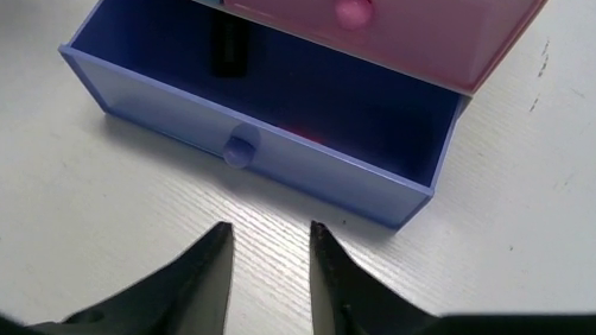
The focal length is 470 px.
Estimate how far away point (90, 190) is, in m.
0.31
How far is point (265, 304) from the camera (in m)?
0.29
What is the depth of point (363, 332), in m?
0.06
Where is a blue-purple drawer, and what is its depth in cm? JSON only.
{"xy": [352, 132], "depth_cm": 33.2}
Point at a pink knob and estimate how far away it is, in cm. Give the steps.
Location: (354, 8)
Edge pixels: (335, 10), (373, 10)
Size in pixels = 373 - 335 = 38 px
Physical size: about 1.8 cm
Distance = focal length * physical size / size in pixels = 470 * 1.8 / 38 = 22.3 cm
